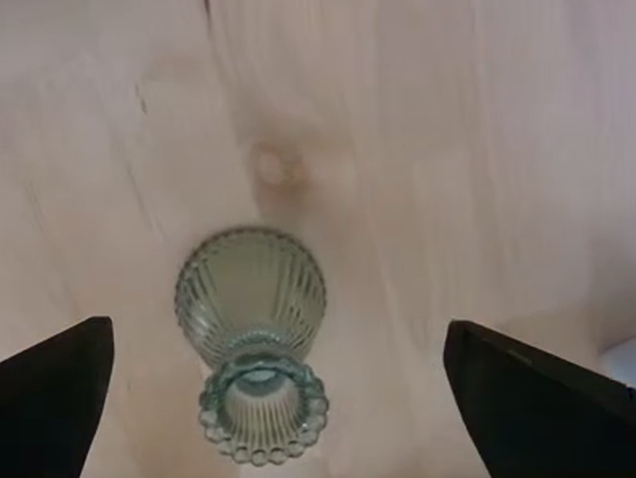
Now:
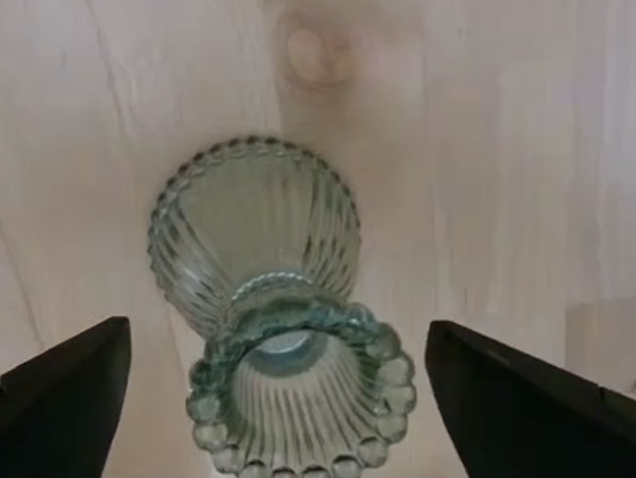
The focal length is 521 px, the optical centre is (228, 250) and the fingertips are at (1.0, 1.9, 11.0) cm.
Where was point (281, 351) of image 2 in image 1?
[259, 380]
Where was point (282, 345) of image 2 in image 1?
[259, 376]
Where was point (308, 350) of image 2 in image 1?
[275, 381]
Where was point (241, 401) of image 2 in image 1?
[232, 412]
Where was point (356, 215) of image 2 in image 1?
[319, 275]
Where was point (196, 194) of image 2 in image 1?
[203, 272]
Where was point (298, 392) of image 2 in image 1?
[271, 405]
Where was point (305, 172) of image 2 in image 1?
[278, 250]
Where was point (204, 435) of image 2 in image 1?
[209, 433]
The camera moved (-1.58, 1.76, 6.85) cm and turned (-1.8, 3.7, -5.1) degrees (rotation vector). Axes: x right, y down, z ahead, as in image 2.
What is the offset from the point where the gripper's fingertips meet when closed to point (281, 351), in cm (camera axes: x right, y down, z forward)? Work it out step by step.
In image 1: (259, 380)
Lens distortion: small
Without the rotation = (259, 380) rotated by (1.8, -3.7, 5.1) degrees = (214, 363)
Parallax in x = 214 - 281 = -67 px
Pixels from centre = 214 - 228 = -14 px
Depth = (focal length * move right - pixels from centre * move ahead) / parallax = (521 * (-1.58) - (-14) * 6.85) / (-67) = (-823.18 - (-95.9)) / (-67) = -727.28 / (-67) = 10.9 cm
Right of the camera = (x - centre x) * depth / focal length = (281 - 228) * 10.9 / 521 = 1.1 cm
Down from the camera = (y - centre y) * depth / focal length = (351 - 250) * 10.9 / 521 = 2.1 cm
Offset = (right, down, depth) - fingertips = (1.1, 2.1, 10.9) - (1.0, 1.9, 11.0) = (0.1, 0.2, -0.1) cm
Between the fingers? yes
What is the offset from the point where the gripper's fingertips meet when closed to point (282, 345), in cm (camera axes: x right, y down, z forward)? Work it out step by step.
In image 1: (259, 376)
Lens distortion: small
Without the rotation = (259, 376) rotated by (1.8, -3.7, 5.1) degrees = (215, 359)
Parallax in x = 215 - 282 = -67 px
Pixels from centre = 215 - 228 = -13 px
Depth = (focal length * move right - pixels from centre * move ahead) / parallax = (521 * (-1.58) - (-13) * 6.85) / (-67) = (-823.18 - (-89.05)) / (-67) = -734.13 / (-67) = 11.0 cm
Right of the camera = (x - centre x) * depth / focal length = (282 - 228) * 11.0 / 521 = 1.1 cm
Down from the camera = (y - centre y) * depth / focal length = (345 - 250) * 11.0 / 521 = 2.0 cm
Offset = (right, down, depth) - fingertips = (1.1, 2.0, 11.0) - (1.0, 1.9, 11.0) = (0.1, 0.1, 0.0) cm
Between the fingers? yes
